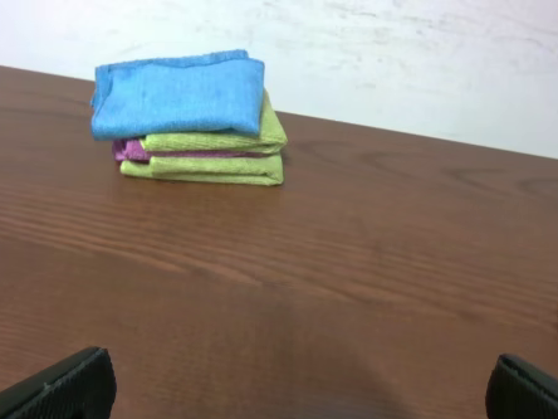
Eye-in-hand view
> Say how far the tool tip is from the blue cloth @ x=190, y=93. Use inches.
14.6 inches
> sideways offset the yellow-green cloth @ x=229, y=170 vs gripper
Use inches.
Left by 2.8 inches
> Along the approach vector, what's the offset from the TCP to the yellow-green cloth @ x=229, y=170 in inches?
13.3 inches
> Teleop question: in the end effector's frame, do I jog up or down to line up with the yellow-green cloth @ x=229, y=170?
Down
